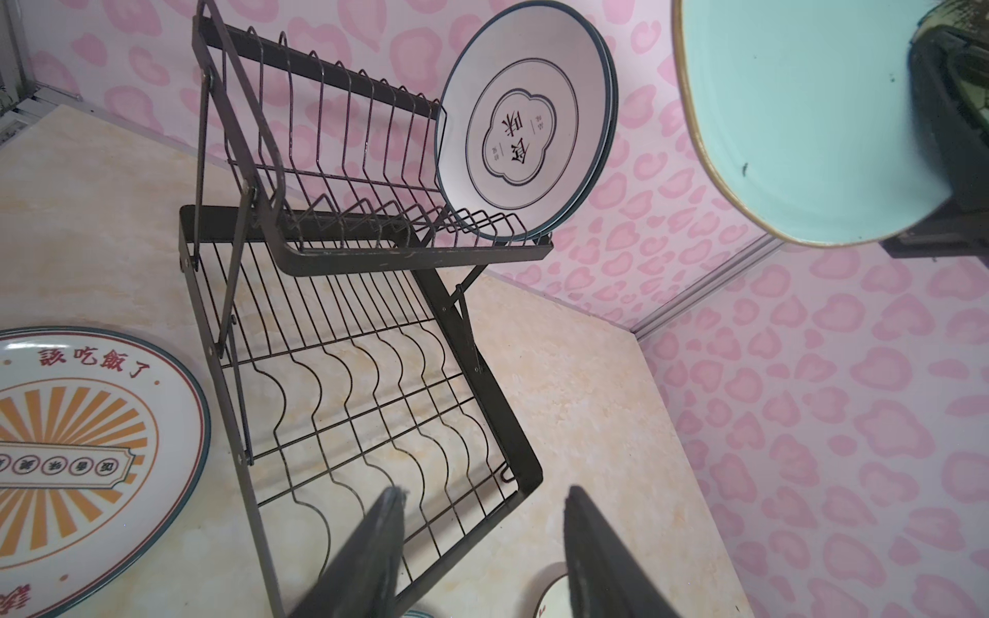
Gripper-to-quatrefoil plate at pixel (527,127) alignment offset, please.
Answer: 44 mm right, 83 mm up
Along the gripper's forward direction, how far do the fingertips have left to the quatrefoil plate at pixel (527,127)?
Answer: 321 mm
